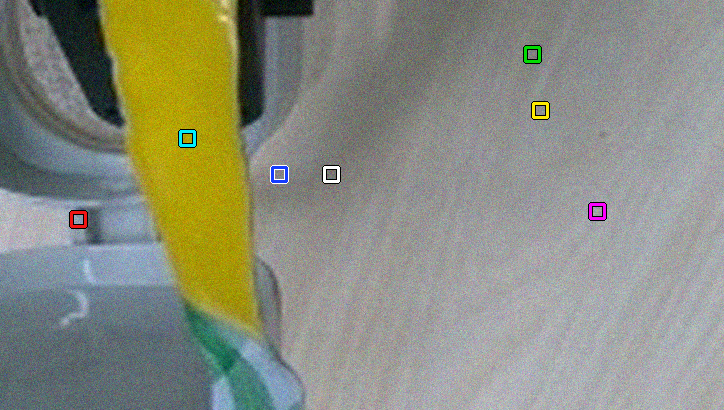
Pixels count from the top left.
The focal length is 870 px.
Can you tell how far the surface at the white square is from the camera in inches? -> 11.1
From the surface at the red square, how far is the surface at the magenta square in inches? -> 6.6
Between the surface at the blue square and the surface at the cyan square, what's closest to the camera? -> surface at the cyan square
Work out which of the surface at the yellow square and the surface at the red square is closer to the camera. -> surface at the red square
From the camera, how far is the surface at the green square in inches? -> 10.5
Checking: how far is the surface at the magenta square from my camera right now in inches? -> 11.1
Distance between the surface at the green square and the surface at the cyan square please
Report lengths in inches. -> 7.9
